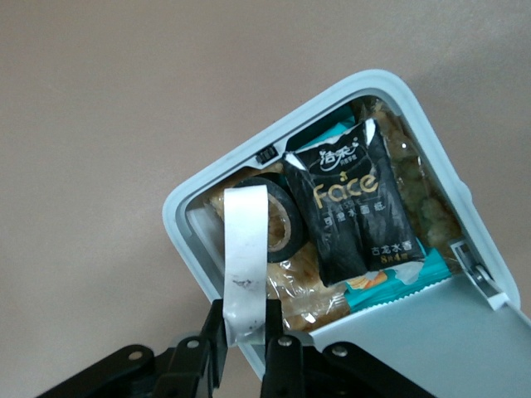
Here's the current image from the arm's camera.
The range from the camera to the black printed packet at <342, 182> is 0.157 m.
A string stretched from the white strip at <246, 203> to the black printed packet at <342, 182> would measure 0.049 m.
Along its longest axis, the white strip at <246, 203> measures 0.070 m.
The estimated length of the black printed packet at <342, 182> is 0.070 m.
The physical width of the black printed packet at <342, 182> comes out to 0.047 m.
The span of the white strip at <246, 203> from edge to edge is 0.019 m.
